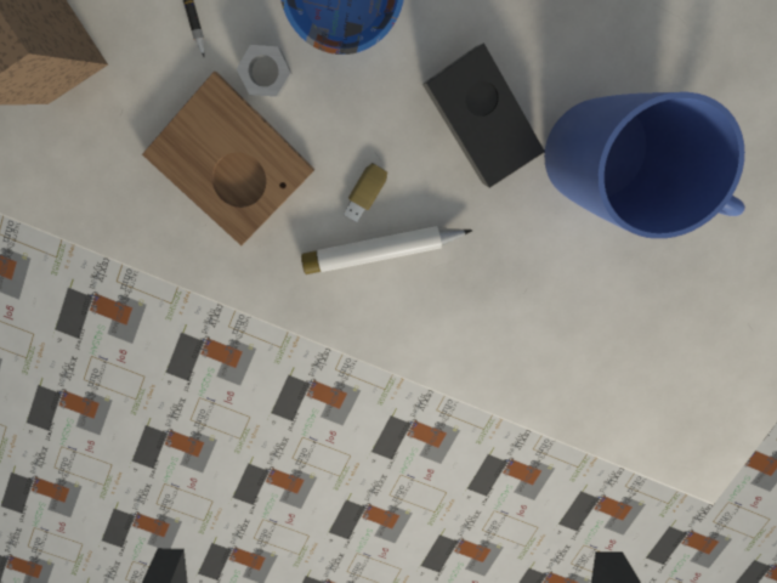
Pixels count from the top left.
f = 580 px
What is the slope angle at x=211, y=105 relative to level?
0°.

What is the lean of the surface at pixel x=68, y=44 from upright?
0°.

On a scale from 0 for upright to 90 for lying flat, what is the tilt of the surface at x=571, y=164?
1°.

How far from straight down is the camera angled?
19°.

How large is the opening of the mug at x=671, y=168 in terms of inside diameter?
3.0 in.

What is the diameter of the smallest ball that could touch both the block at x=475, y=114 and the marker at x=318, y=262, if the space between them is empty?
1.3 in.

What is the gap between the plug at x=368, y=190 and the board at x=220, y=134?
1.2 in.

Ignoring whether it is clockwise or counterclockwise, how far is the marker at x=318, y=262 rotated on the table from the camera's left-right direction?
10°.

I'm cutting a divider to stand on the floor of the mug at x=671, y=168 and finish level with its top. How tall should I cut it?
4.0 in.

